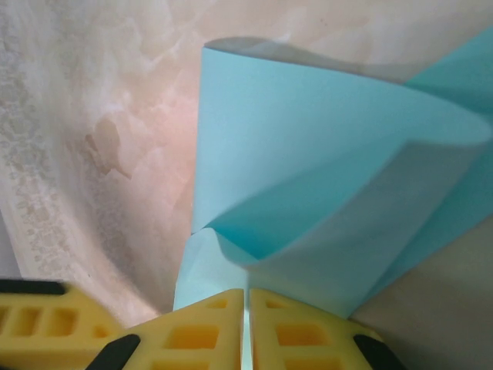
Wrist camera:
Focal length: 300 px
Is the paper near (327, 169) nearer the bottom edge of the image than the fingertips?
no

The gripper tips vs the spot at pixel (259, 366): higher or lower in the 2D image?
higher

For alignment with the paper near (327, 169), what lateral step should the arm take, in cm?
1.7 centimetres to the right

